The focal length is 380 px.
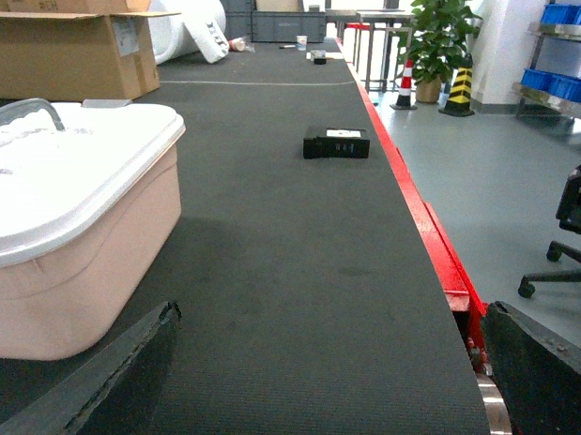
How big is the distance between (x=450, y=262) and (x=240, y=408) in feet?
1.04

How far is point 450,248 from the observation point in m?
0.50

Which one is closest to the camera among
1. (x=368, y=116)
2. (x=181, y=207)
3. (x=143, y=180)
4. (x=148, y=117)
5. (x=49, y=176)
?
(x=49, y=176)

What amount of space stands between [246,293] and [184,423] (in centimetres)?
15.1

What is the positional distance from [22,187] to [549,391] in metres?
0.35

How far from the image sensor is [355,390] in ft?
1.04

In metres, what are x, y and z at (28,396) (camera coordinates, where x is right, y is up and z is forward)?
(-0.222, -0.152, 0.315)

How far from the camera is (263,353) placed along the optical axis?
1.148 feet

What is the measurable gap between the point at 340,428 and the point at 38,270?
0.26m

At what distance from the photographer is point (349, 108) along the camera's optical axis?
44.98 inches

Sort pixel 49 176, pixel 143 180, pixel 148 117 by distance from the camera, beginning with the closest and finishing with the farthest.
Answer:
pixel 49 176
pixel 143 180
pixel 148 117

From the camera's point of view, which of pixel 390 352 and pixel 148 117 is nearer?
pixel 390 352

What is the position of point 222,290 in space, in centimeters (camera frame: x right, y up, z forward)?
(-7.7, -8.3, 42.5)

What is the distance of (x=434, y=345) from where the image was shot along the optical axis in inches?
13.98

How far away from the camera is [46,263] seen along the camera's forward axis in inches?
10.52

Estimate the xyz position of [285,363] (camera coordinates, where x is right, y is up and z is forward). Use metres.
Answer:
(-0.004, -0.134, 0.341)

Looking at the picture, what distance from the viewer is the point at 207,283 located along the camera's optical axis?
0.43m

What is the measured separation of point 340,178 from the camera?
69.6 centimetres

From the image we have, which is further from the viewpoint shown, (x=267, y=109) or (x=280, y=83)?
(x=280, y=83)

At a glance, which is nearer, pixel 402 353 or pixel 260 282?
pixel 402 353

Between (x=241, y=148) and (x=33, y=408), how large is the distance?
79.8 cm

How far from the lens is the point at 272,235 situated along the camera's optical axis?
0.52m

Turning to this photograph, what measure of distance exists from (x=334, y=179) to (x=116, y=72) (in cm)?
84.6
